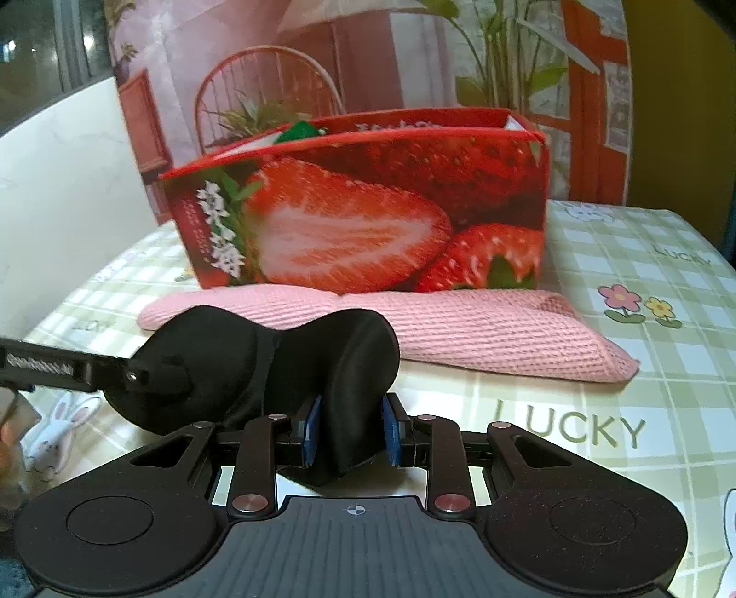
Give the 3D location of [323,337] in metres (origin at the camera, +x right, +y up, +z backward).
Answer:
(-0.012, -0.007, -0.144)

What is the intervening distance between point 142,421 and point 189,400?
3.1 centimetres

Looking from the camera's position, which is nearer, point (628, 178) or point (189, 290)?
point (189, 290)

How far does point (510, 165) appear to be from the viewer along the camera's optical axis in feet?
0.531

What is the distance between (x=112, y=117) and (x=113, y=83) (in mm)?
129

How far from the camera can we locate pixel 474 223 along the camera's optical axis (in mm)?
192

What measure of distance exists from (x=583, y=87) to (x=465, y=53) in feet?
0.626

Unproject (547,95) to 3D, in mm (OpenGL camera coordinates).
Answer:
(297, 343, -375)

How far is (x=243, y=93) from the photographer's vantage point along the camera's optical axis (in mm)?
583

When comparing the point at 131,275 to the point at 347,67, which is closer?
the point at 131,275

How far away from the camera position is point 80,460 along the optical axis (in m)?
0.174

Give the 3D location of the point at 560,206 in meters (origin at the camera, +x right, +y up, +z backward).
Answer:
(0.286, 0.157, -0.388)

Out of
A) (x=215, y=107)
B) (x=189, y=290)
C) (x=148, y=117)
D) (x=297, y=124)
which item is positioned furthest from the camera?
(x=148, y=117)

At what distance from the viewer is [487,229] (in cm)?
19.1

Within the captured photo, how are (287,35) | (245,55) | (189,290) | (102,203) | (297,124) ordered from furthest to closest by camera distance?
(102,203) → (245,55) → (287,35) → (297,124) → (189,290)

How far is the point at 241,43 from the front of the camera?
0.504 metres

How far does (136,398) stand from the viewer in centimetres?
15.0

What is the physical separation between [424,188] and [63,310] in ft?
1.723

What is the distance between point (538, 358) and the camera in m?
0.170

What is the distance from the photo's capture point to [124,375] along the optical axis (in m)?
0.147

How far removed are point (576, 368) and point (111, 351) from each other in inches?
14.91

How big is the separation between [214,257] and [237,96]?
21.13 inches

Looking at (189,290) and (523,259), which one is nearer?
(523,259)
